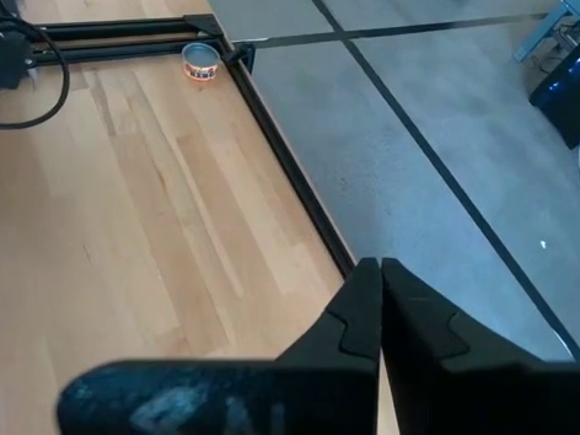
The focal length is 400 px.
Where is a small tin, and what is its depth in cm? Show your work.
Location: (199, 64)
Edges: (183, 61), (220, 61)
Size in the image = 220 − 183 = 37 px
Actual size ≈ 6.4 cm
Depth = focal length × actual size ÷ size in the image = 400 × 6.4 ÷ 37 = 69.2 cm
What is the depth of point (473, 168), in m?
2.169
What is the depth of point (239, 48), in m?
0.764
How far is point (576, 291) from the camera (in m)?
1.956
